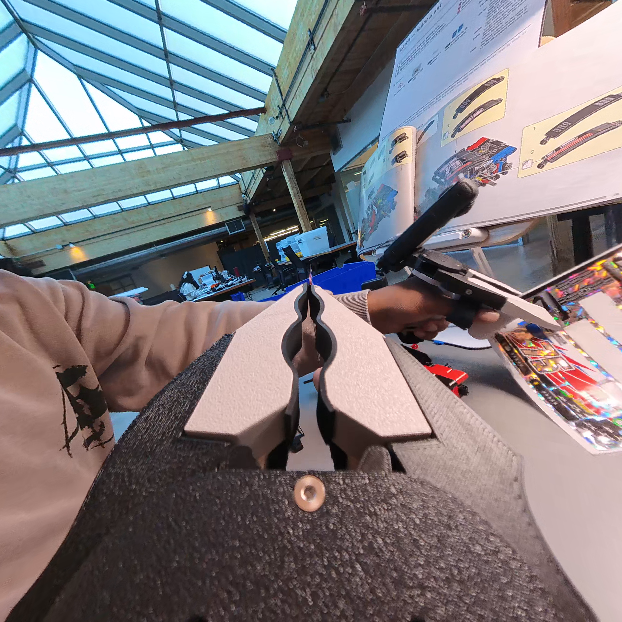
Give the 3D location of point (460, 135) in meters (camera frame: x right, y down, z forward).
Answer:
(0.208, -0.244, 0.362)

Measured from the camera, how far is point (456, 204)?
0.873 feet

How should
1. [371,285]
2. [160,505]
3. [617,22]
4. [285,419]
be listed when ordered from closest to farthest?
[160,505] < [285,419] < [617,22] < [371,285]

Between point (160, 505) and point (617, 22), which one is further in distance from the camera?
point (617, 22)

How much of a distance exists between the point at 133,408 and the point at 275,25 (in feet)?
20.20

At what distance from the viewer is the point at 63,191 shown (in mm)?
4250

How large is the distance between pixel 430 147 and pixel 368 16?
4.75 meters

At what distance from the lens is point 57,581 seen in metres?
0.04

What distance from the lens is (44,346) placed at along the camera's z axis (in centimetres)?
30.5

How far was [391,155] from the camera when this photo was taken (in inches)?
17.92

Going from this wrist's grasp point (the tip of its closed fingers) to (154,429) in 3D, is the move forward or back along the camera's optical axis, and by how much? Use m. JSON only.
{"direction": "back", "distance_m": 0.088}

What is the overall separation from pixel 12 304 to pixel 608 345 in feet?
2.02

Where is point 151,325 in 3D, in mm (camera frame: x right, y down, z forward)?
(-227, 21, 371)

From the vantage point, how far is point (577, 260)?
1.60 meters

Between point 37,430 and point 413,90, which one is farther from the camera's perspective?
point 413,90

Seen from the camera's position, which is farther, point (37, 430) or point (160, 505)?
point (37, 430)

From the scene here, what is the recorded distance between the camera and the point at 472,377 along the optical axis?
32.4 centimetres

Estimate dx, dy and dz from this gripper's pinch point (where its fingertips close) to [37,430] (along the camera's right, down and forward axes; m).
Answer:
(-0.285, 0.139, 0.119)

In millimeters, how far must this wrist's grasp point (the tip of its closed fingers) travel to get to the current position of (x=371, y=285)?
671

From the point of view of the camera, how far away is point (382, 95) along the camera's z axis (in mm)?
4518

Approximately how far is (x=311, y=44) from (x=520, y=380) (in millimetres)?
5048

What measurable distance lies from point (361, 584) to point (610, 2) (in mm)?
5123

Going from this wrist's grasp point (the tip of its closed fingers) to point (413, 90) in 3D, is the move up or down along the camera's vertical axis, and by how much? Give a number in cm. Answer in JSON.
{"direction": "up", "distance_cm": 39.0}

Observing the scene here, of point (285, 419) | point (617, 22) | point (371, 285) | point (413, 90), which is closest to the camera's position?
point (285, 419)

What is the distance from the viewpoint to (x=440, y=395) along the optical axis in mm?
74

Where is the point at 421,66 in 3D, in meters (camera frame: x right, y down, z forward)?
(0.200, -0.443, 0.473)
